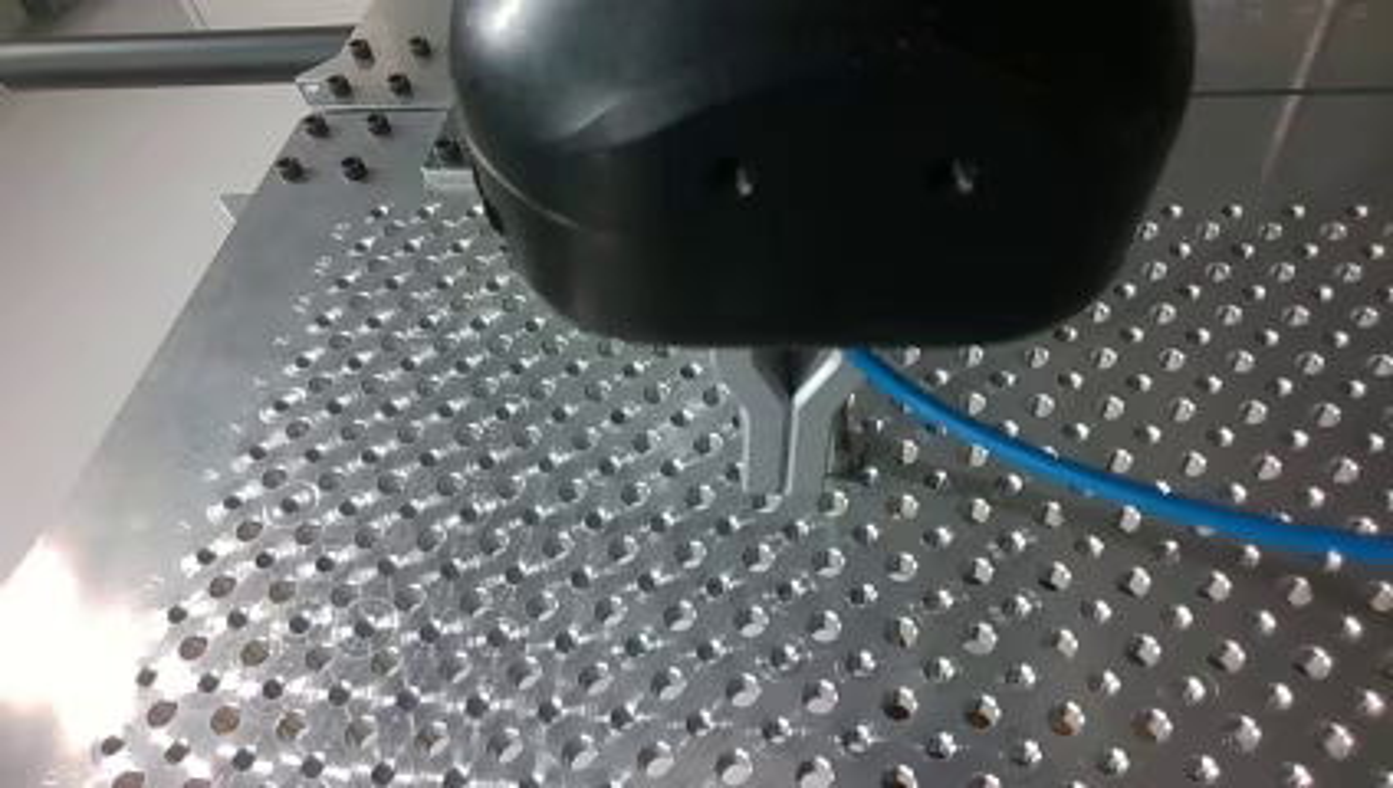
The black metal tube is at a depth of 22 inches.
